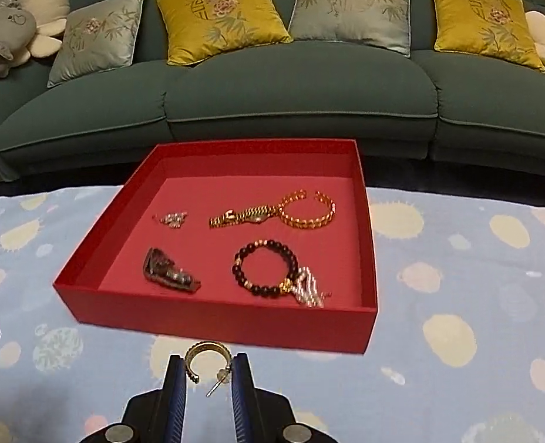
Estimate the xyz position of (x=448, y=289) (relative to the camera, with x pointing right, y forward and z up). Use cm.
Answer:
(15.1, 27.6, -5.1)

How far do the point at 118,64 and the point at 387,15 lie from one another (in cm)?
94.4

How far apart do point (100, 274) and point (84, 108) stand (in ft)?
2.771

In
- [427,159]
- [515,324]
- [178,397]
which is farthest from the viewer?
[427,159]

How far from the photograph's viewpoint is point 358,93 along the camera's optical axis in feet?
2.696

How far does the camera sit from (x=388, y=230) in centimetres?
34.1

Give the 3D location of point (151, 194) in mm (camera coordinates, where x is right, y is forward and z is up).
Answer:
(-141, 407, 33)

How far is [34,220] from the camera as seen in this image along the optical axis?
40.1cm

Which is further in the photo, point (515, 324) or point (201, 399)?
point (515, 324)

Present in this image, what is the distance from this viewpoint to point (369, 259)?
255 millimetres

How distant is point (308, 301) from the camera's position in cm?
26.6

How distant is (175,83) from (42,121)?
462 mm

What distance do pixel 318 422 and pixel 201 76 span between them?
36.69 inches

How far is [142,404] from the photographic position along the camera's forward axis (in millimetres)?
83

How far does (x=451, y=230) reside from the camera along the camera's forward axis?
1.099 feet

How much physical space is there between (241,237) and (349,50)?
0.881 metres

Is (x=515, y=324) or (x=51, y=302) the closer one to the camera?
(x=515, y=324)

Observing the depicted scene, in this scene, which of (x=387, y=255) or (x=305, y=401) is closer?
(x=305, y=401)

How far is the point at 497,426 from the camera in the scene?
0.178 m

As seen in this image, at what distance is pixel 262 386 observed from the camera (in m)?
0.221

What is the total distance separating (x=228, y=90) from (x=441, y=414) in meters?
0.846

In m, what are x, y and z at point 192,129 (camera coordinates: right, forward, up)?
(-0.201, 0.916, 0.245)

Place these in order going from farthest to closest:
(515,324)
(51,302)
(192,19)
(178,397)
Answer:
(192,19) > (51,302) > (515,324) > (178,397)
